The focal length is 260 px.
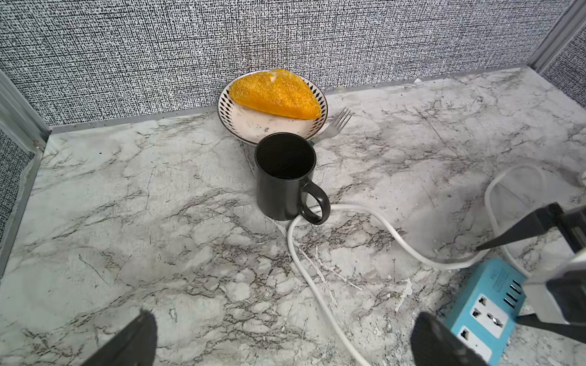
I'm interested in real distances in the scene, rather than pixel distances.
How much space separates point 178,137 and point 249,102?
0.475ft

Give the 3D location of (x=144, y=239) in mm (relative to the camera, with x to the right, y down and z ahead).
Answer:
(-207, 74, 353)

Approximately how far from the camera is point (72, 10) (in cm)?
37.0

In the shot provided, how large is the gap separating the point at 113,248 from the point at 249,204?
192 mm

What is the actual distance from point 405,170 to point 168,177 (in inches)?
15.84

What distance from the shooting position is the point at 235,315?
0.314m

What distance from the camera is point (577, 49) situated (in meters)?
0.658

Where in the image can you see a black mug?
(284, 177)

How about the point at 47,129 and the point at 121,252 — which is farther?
the point at 47,129

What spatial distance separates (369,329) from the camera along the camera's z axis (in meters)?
0.322

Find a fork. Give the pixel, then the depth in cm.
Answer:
[339, 122], 52.2 cm

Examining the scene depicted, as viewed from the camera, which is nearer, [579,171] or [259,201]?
[259,201]

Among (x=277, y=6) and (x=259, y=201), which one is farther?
(x=277, y=6)

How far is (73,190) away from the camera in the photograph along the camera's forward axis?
0.382 meters

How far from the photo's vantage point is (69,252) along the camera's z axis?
33.2cm

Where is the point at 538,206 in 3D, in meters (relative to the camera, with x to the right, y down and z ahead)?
(0.400, 0.035, 0.452)

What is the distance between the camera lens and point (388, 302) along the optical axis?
34.3 cm

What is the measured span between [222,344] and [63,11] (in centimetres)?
49.8

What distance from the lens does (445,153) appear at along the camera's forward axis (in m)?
0.501
